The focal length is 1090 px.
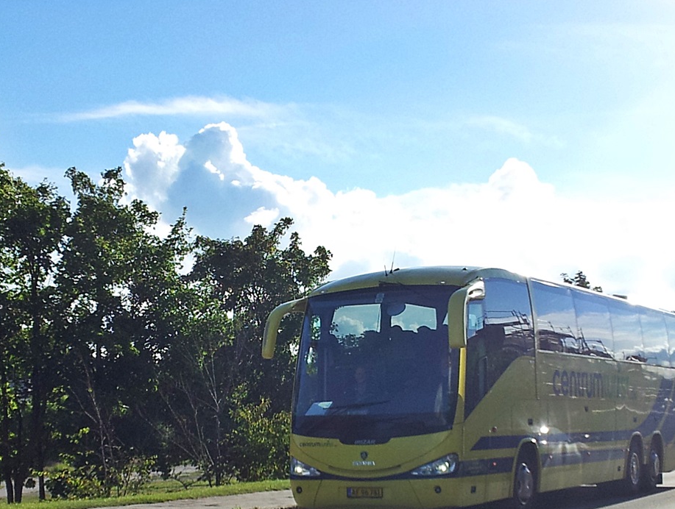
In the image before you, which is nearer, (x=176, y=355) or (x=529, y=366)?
(x=529, y=366)

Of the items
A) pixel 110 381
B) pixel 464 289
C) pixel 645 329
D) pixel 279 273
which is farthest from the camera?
pixel 279 273

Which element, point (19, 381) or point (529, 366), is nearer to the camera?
point (529, 366)

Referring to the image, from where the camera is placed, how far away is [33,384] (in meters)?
38.6

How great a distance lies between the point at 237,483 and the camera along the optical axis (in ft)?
84.8

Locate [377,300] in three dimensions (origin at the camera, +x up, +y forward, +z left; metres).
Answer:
(-0.64, 15.13, -0.55)

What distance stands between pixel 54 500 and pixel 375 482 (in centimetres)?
897

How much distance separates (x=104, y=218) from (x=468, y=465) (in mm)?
28634

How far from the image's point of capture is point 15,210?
37.7 m

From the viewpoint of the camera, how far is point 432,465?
13801 mm

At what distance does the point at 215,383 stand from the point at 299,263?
52.5 ft

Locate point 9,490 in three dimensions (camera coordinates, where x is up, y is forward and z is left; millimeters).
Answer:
(-8388, 38113, 11648)

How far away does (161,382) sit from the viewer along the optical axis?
129 feet

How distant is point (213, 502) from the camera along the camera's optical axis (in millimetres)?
18956

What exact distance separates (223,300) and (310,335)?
36.1m

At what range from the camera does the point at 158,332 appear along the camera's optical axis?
130 feet

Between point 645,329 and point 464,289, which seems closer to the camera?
point 464,289

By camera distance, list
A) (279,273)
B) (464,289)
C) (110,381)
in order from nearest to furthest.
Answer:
1. (464,289)
2. (110,381)
3. (279,273)

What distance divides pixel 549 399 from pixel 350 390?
4.09 m

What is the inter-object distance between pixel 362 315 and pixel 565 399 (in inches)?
175

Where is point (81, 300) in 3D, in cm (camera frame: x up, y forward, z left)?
(-166, 3896, 925)

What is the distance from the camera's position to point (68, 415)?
3837 centimetres

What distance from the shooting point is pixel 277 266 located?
51.6m
